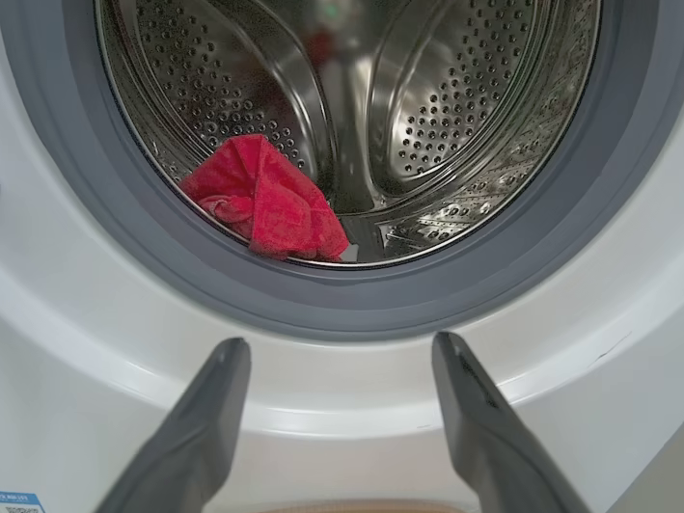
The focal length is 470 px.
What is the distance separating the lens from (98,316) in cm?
28.3

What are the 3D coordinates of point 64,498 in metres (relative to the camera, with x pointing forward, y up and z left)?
(0.353, -0.184, 0.211)

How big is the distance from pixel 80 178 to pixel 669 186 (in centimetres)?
31.8

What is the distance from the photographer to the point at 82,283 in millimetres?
270

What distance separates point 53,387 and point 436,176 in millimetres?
487

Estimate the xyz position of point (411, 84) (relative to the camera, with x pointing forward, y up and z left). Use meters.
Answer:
(0.558, 0.203, -0.082)

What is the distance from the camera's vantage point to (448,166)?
0.62m

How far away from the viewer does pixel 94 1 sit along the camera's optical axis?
22.6cm

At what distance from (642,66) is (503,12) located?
1.108ft

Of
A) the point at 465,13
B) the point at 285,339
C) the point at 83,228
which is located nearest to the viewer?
the point at 83,228

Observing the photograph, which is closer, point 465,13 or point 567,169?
point 567,169

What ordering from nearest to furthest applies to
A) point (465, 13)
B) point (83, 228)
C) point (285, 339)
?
point (83, 228), point (285, 339), point (465, 13)

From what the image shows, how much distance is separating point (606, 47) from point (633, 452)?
31.8 cm

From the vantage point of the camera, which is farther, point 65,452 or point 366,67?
point 366,67

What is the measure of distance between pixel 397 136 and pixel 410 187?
0.07m

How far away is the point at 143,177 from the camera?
0.28m

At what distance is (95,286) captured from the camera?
273 millimetres

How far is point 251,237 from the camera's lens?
0.33 meters

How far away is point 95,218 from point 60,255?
31 millimetres

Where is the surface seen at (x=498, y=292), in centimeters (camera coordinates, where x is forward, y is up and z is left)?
(29.4, -2.3, -9.8)

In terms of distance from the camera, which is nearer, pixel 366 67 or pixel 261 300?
pixel 261 300

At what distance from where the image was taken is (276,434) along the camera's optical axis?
33.3 cm

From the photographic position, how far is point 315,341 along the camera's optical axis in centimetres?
31.4
